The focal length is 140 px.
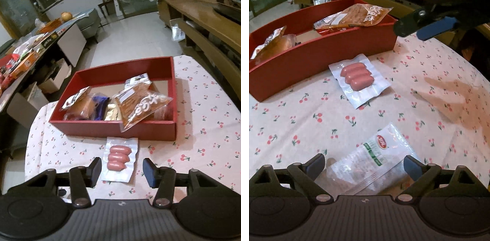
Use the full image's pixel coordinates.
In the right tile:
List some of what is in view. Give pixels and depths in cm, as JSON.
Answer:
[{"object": "cherry-print tablecloth", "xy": [282, 126], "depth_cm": 17.7}, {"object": "red box", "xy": [309, 61], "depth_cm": 19.0}, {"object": "white snack packet", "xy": [380, 148], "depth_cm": 18.0}]

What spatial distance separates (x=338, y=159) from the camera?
0.551 feet

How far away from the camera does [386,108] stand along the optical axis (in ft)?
0.676

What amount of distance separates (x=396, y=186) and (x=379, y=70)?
0.627ft

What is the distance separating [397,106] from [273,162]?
201 mm

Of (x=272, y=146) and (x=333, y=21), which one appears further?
(x=333, y=21)

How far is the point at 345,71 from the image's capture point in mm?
214

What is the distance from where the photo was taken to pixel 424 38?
150 mm

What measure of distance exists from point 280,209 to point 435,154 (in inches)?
7.74

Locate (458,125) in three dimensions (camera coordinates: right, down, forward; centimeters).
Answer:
(15.7, 0.8, 20.9)

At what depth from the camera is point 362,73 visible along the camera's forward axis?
0.213m

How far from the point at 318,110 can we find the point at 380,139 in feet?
0.324

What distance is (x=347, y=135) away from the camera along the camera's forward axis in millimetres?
183

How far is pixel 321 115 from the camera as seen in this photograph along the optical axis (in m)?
0.190

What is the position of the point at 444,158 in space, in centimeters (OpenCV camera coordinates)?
(11.3, 5.6, 18.2)

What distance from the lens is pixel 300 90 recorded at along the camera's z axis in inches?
8.08

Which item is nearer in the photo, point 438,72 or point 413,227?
point 413,227

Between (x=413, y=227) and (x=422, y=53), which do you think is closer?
(x=413, y=227)
